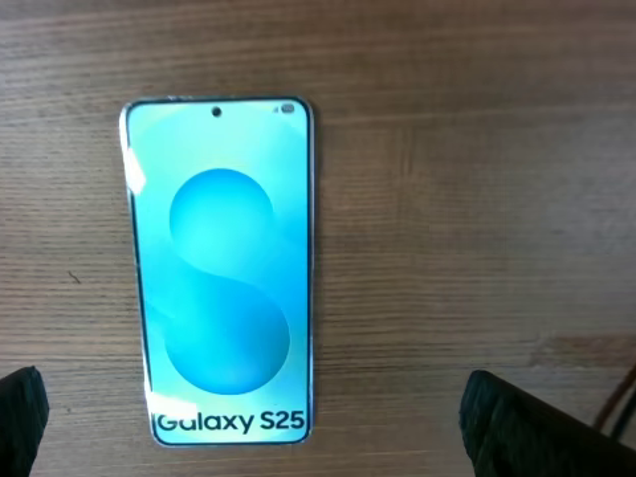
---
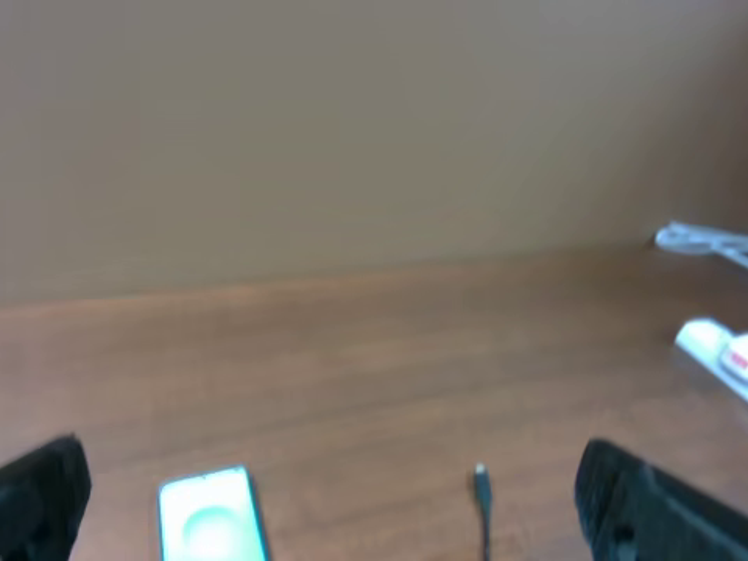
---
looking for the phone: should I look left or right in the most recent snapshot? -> left
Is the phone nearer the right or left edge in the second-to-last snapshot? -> left
